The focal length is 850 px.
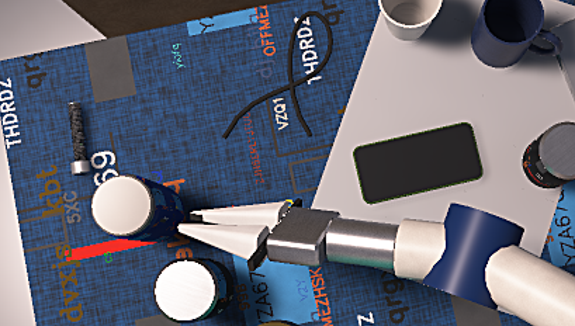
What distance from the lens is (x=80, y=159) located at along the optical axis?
109.4 centimetres

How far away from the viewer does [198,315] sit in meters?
0.961

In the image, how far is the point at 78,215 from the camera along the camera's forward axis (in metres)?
1.103

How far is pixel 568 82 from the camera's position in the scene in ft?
3.432

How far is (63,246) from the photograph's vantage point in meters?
1.100

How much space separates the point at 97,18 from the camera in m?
1.656

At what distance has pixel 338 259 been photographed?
817mm

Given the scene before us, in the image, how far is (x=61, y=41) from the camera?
2135 mm

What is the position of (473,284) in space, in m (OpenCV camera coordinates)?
(0.166, 0.109, 0.744)

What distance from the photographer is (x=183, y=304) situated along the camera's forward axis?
964 millimetres
